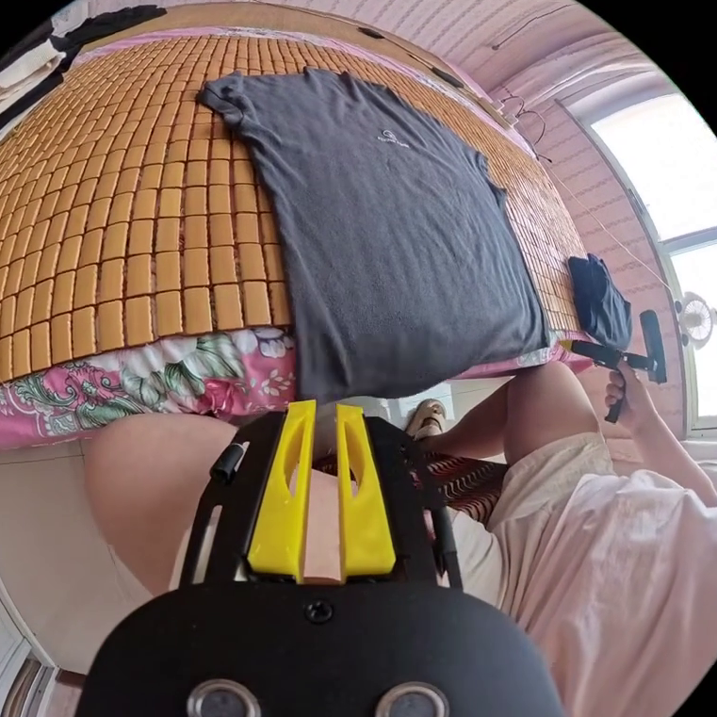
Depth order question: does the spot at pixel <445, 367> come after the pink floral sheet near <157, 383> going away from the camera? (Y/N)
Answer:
Y
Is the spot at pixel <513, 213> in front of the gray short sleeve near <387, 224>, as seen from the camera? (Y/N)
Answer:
N
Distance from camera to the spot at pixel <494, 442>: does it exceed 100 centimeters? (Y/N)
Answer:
N
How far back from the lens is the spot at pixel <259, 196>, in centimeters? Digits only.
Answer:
29.3
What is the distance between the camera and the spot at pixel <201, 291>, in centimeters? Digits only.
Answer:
23.4
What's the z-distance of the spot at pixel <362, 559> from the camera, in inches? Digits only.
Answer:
2.1
